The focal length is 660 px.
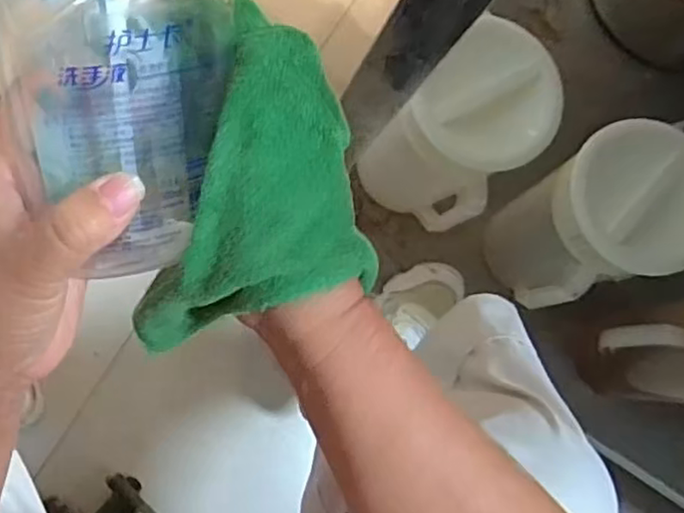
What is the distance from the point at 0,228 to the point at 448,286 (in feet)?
1.901

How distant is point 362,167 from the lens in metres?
0.804

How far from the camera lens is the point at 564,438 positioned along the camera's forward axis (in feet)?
1.200

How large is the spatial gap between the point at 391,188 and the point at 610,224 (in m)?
0.234

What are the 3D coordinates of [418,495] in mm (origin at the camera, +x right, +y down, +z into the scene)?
(30, 100, 273)

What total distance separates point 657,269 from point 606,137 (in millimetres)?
130

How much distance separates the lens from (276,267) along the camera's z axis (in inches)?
9.91

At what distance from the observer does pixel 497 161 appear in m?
0.641

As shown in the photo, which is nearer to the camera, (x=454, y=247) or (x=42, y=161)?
(x=42, y=161)

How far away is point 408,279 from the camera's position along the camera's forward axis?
0.781 m

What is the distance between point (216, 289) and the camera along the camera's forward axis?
25.6 centimetres

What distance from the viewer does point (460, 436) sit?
286 millimetres

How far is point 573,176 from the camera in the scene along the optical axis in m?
0.655

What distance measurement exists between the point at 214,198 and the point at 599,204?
1.582 feet

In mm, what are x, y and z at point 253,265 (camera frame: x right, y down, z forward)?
(-36, 5, 252)

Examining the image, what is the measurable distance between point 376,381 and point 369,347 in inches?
0.56

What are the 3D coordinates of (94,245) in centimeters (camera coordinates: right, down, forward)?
(-8.9, -0.4, 22.6)

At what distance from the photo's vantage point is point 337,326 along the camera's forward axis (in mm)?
274

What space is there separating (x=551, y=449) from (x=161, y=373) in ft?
2.285
